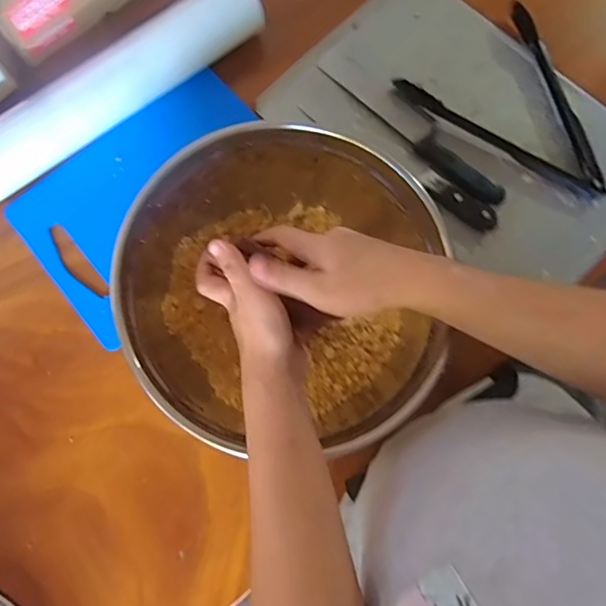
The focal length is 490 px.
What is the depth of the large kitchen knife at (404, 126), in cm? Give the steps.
Edges: (329, 53), (500, 203)
Real size across the line of sight ≈ 30.4 cm
Size in the image = √((500 - 329)² + (203 - 53)²) = 227 px
Depth = focal length × real size / size in the image = 490 × 30.4 / 227 = 65.6 cm
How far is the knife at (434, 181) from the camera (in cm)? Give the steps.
Edges: (351, 95), (474, 231)
Real size across the line of sight ≈ 24.1 cm
Size in the image = √((474 - 351)² + (231 - 95)²) = 183 px
Depth = focal length × real size / size in the image = 490 × 24.1 / 183 = 64.5 cm
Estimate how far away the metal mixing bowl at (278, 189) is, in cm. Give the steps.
Edges: (113, 256), (451, 254)
Real size across the line of sight ≈ 35.5 cm
Size in the image = √((451 - 113)² + (256 - 254)²) = 338 px
Depth = focal length × real size / size in the image = 490 × 35.5 / 338 = 51.5 cm
